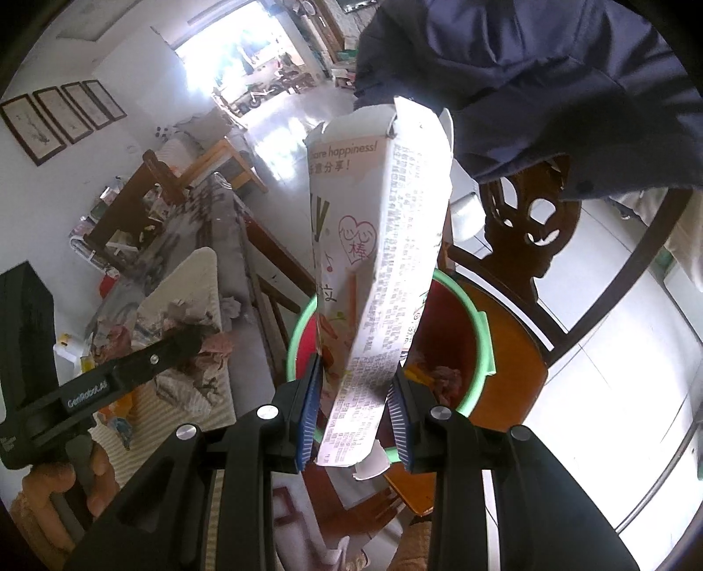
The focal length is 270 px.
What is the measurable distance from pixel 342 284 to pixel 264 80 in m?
5.65

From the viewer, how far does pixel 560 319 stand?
0.78m

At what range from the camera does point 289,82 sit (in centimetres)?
357.7

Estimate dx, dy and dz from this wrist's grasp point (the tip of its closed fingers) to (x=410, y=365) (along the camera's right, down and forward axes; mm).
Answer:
(97, 79, 306)

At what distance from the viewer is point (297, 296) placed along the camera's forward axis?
1310 mm

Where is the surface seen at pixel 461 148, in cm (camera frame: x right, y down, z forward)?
(14.0, -18.9, 28.9)

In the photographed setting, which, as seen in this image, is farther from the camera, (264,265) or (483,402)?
(264,265)

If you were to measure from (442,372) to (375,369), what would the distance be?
0.38 meters

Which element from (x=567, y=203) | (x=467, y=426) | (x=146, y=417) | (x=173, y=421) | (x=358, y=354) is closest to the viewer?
(x=467, y=426)

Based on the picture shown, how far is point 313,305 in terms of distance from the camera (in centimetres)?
36.2

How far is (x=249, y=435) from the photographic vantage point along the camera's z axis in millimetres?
66

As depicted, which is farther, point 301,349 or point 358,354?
point 301,349

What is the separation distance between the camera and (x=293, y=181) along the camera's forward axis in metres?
1.93

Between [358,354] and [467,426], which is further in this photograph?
[358,354]

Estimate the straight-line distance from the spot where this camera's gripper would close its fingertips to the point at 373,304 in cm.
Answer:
5.8

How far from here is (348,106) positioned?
2.38m

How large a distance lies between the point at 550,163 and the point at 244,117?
542.7 centimetres

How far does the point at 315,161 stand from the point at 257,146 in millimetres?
3397

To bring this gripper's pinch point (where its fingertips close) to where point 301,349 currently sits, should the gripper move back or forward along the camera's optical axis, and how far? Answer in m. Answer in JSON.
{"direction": "forward", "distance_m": 0.223}

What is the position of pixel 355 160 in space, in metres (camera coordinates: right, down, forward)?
(0.001, -0.037, 0.068)

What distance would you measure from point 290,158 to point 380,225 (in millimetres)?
2524

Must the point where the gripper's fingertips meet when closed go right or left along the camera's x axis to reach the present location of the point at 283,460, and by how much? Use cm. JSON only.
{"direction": "left", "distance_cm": 2.1}

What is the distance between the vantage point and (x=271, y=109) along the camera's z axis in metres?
3.67

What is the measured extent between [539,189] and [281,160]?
2476 mm

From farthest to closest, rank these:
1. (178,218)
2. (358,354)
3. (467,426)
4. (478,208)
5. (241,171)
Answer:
1. (241,171)
2. (178,218)
3. (478,208)
4. (358,354)
5. (467,426)

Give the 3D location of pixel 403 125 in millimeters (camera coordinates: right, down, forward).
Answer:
(13, -45, 60)

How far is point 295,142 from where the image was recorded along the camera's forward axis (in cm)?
237.3
